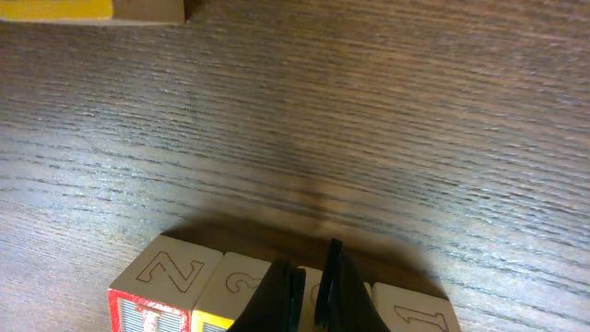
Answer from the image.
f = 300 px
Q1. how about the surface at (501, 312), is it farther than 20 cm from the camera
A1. No

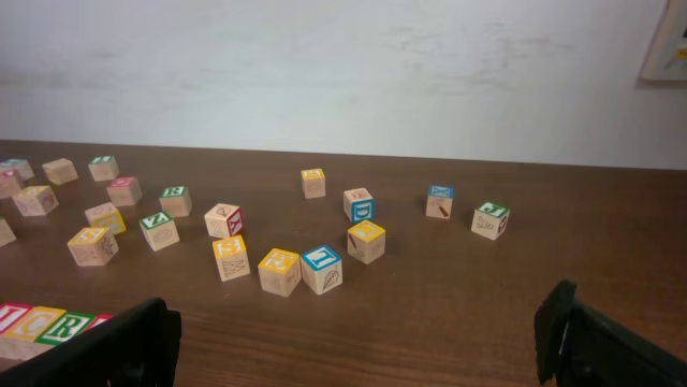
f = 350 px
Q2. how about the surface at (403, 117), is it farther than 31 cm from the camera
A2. Yes

